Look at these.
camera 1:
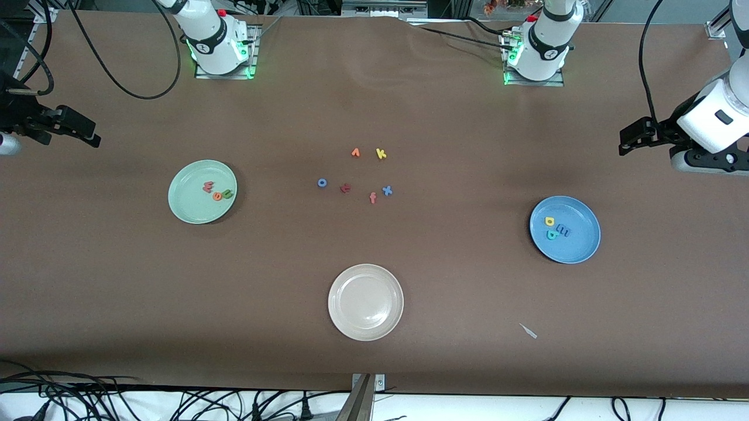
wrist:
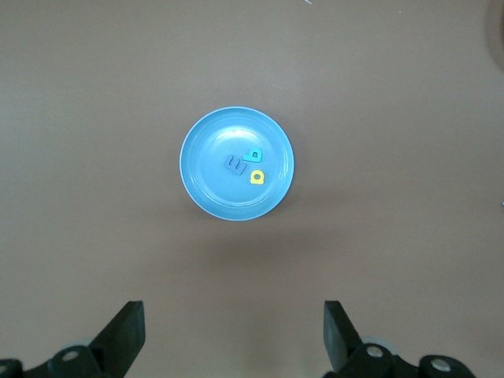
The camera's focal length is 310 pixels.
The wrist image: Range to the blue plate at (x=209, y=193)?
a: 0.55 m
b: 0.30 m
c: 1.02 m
a: 0.55 m

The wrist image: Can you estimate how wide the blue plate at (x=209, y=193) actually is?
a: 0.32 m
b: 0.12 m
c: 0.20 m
c: 0.20 m

